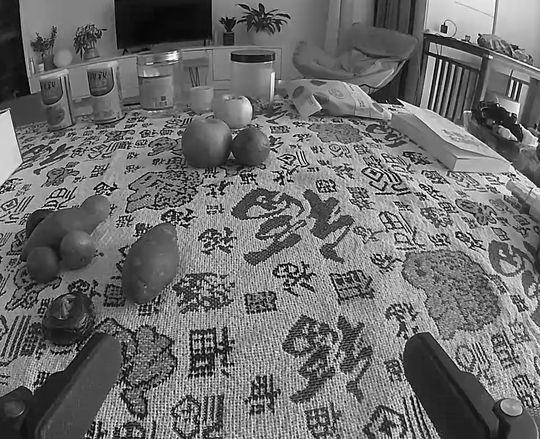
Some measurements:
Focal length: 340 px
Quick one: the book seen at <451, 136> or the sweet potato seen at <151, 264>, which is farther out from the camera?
book
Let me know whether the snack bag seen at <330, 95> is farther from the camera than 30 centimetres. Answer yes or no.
Yes.
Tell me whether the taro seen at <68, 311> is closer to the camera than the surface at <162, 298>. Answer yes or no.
Yes.
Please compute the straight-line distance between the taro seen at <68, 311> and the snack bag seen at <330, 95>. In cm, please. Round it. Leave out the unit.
56
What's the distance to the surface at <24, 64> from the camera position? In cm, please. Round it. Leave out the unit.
231
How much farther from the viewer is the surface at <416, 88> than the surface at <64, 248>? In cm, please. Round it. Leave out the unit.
202
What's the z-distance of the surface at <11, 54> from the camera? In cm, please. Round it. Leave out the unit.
220
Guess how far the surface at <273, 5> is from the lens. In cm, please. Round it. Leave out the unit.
256
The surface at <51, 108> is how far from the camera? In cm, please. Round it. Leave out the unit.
55
